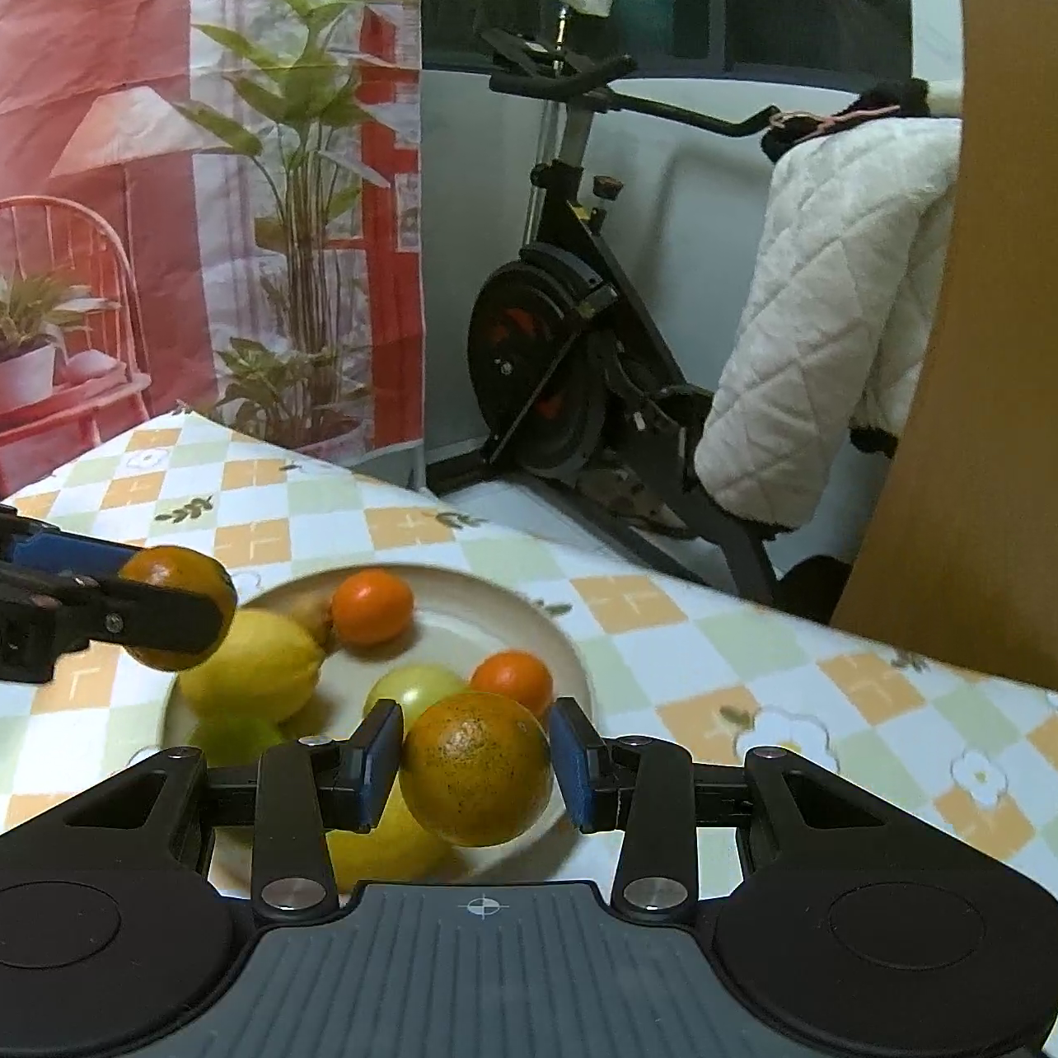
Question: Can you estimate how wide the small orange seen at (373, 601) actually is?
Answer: 4.2cm.

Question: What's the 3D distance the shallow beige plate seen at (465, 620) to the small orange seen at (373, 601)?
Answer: 5.1cm.

